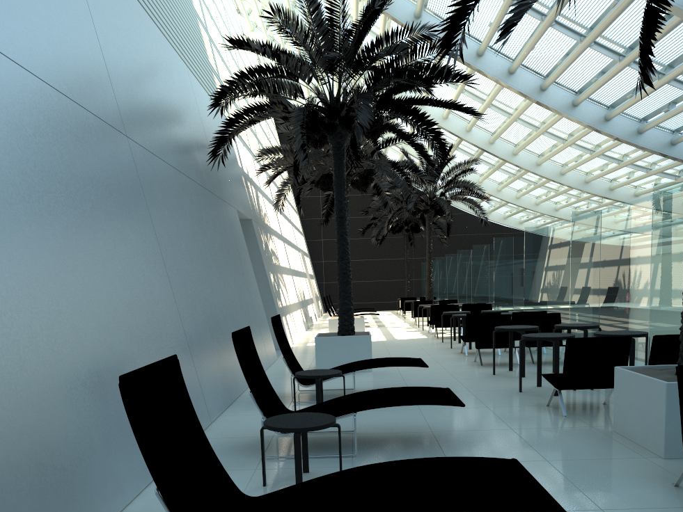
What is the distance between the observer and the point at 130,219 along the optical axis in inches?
244

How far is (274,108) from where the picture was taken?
11007 millimetres

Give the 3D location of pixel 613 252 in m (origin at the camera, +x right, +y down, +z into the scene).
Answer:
(4.43, -0.05, 10.02)

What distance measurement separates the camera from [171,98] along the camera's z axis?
988 cm

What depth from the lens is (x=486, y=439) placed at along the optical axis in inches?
222

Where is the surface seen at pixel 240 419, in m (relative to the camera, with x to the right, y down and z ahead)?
(-1.20, 1.91, 6.96)

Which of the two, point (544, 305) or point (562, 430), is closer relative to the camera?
point (562, 430)

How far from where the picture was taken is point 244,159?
673 inches

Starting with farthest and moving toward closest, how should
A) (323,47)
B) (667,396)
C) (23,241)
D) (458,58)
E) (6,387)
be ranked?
(458,58)
(323,47)
(667,396)
(23,241)
(6,387)

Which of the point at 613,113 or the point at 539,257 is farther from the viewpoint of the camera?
the point at 613,113

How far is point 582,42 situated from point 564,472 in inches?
475

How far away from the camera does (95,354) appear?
443cm

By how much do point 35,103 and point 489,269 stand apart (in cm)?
1585

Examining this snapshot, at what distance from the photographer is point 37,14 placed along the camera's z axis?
215 inches

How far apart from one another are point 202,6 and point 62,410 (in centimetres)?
1545

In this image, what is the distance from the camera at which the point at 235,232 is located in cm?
1223

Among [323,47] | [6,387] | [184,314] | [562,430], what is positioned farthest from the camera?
[323,47]

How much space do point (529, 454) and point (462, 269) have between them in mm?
17076

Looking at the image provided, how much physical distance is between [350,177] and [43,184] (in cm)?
1282

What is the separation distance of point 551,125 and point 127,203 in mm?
15765

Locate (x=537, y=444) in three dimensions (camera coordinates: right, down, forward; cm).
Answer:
(182, 173, 541)

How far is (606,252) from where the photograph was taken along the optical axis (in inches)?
405

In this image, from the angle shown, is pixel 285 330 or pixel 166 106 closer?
pixel 166 106
